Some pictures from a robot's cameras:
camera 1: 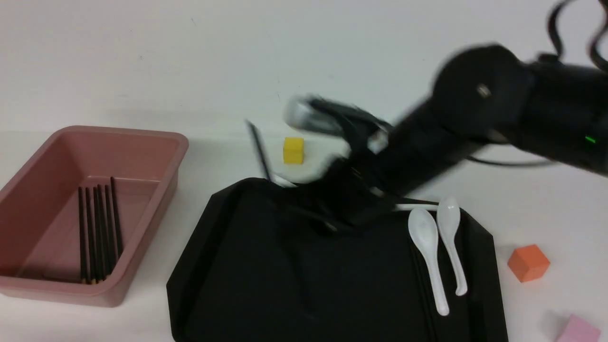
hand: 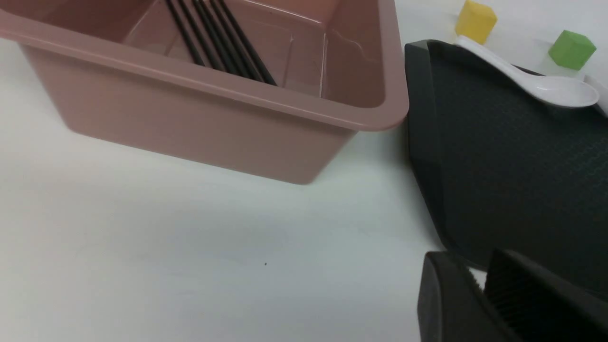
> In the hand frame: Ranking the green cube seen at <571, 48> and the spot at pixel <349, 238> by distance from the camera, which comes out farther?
The green cube seen at <571, 48>
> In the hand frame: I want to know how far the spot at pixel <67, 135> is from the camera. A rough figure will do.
286 mm
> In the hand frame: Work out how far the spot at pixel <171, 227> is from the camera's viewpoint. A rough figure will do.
256 mm
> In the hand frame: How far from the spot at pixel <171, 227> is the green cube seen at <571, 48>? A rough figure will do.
566 mm
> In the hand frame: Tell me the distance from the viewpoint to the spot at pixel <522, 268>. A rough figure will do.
105 mm
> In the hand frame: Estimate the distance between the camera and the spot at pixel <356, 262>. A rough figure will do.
269 mm
